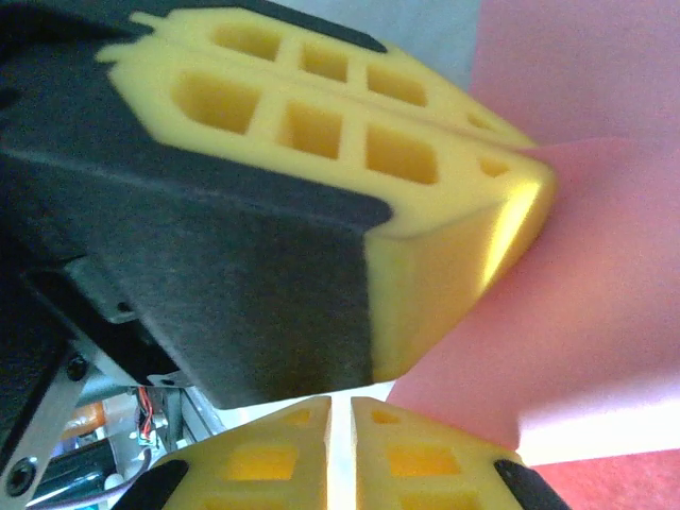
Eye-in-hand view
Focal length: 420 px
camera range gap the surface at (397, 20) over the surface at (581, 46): 1.1 inches
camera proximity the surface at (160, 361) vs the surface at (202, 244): the surface at (202, 244)
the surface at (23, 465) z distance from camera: 2.6 inches
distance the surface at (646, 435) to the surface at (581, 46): 2.5 inches
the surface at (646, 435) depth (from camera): 2.6 inches
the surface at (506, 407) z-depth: 3.4 inches
